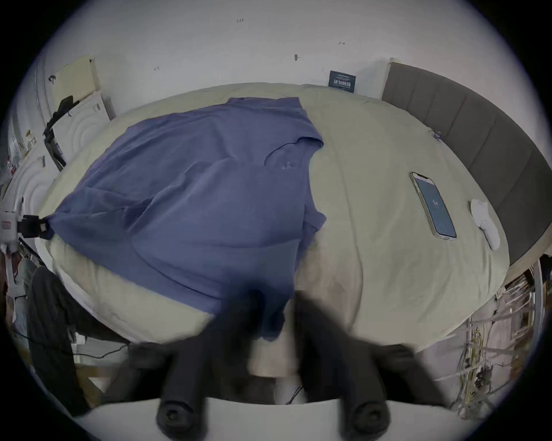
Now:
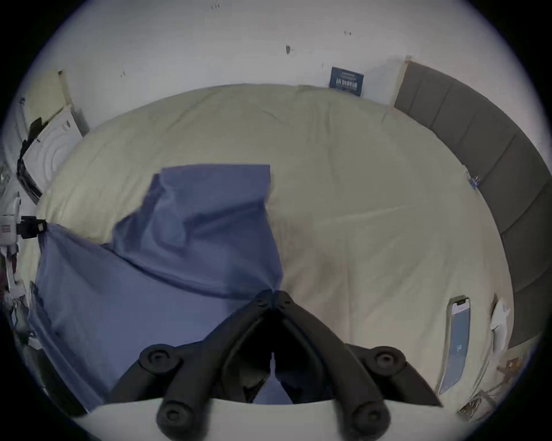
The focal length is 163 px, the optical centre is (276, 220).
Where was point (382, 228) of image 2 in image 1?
[352, 132]
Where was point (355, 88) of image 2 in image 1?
[349, 86]
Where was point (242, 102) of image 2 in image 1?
[264, 90]
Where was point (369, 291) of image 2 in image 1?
[345, 148]
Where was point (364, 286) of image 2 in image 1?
[343, 146]
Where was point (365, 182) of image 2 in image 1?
[342, 119]
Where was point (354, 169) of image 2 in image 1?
[336, 115]
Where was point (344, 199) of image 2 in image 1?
[329, 122]
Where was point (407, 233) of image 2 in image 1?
[370, 137]
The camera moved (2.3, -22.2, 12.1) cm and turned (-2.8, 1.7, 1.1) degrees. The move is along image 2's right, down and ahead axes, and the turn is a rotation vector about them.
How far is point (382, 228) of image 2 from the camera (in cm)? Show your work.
In image 1: (352, 132)
Lens distortion: too large to triangulate
Depth ~ 17.7 cm
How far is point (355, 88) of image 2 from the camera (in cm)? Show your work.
In image 1: (349, 86)
Lens distortion: too large to triangulate
Depth ~ 59.7 cm
